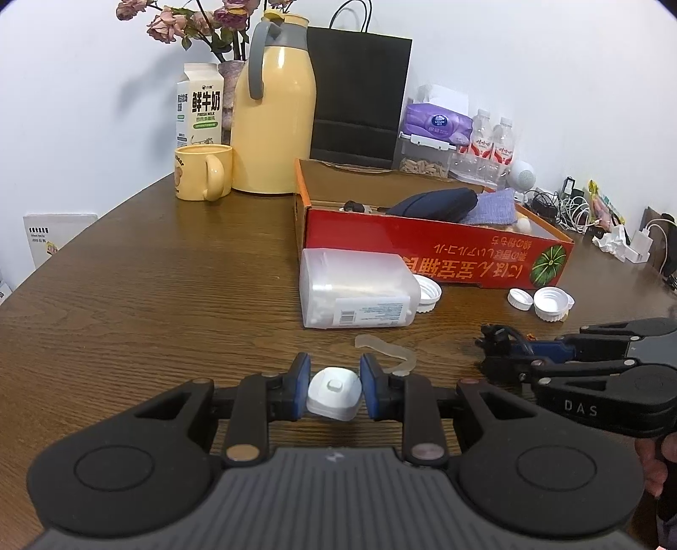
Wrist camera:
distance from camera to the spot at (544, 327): 27.0 cm
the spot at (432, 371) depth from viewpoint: 20.9 cm
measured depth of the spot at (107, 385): 15.4 cm
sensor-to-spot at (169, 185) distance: 50.1 cm
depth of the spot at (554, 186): 73.3 cm
